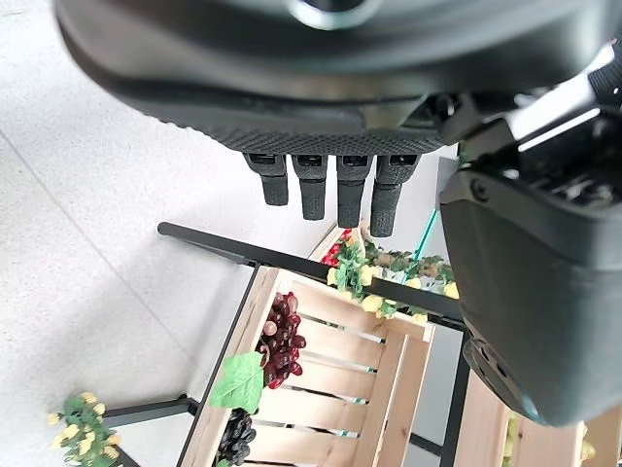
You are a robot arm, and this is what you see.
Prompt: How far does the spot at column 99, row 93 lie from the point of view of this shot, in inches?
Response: 21.1

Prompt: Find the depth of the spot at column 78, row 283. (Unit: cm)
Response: 56.4

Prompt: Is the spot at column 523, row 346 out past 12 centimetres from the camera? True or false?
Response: false

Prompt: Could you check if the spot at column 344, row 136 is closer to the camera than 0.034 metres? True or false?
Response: false

